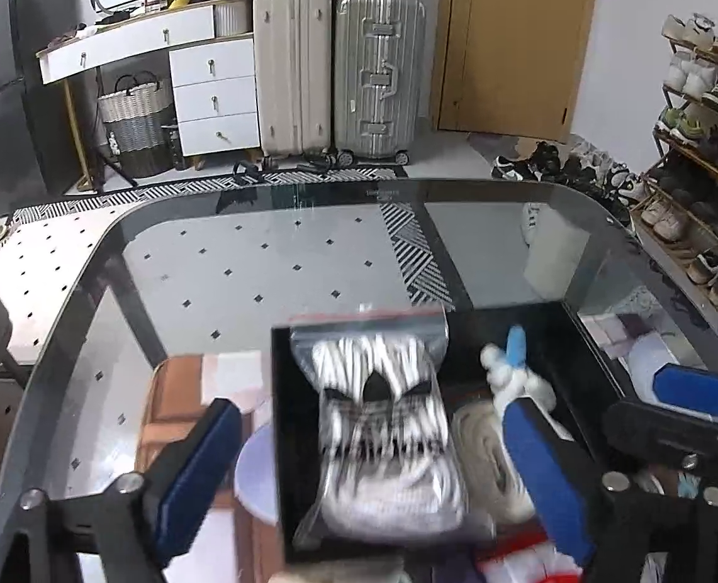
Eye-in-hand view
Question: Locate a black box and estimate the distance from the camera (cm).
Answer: [571, 333], 20.1 centimetres

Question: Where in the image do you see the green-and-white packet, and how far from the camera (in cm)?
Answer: I can't see the green-and-white packet here.

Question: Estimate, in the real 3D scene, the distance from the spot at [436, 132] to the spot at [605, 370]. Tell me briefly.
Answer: Measured in 3D, the distance from the spot at [436, 132] to the spot at [605, 370] is 204.7 centimetres.

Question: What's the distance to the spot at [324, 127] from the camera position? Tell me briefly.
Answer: The distance between the lens and the spot at [324, 127] is 146.4 centimetres.

